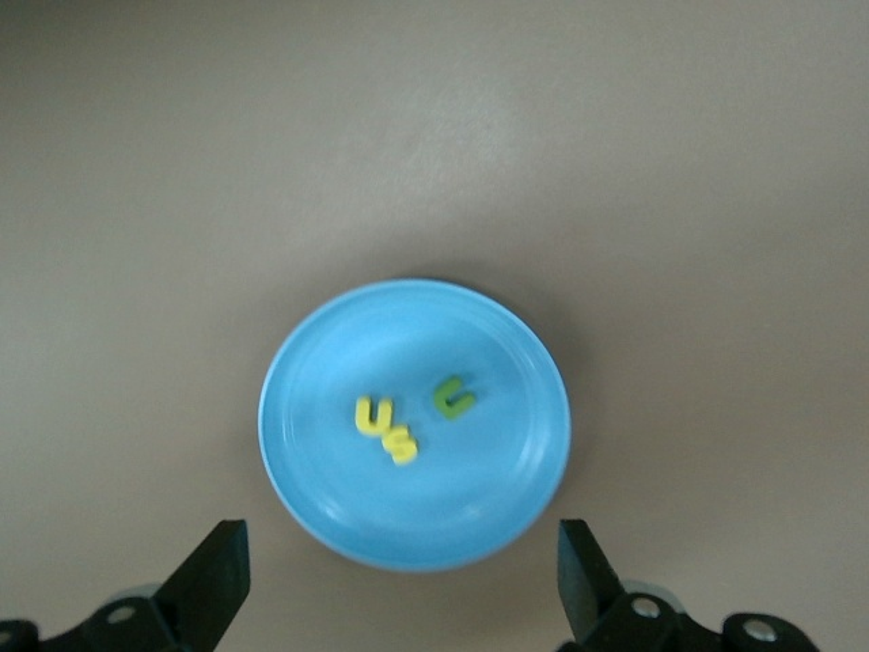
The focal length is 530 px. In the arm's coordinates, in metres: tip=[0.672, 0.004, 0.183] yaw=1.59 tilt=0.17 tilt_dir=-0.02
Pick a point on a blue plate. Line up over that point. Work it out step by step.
Blue plate: pixel (484, 474)
Going straight down, the gripper lands at: (423, 357)
Gap right in the image ≈ 0.038 m
Gap up in the image ≈ -0.083 m
Image right, in the arm's axes = (cos(yaw), sin(yaw)) = (cos(1.59), sin(1.59)) = (-0.019, 1.000)
Image up, in the arm's axes = (-sin(yaw), cos(yaw)) = (-1.000, -0.019)
Move = gap right · image right + gap up · image up = 0.038 · (-0.019, 1.000) + (-0.083) · (-1.000, -0.019) = (0.082, 0.040) m
New position = tip + move = (0.672, 0.004) + (0.082, 0.040) = (0.754, 0.044) m
Length of the move = √(0.082² + 0.040²) = 0.091 m
Lined up already (within 0.02 m)? 0.091 ≥ 0.02, so no
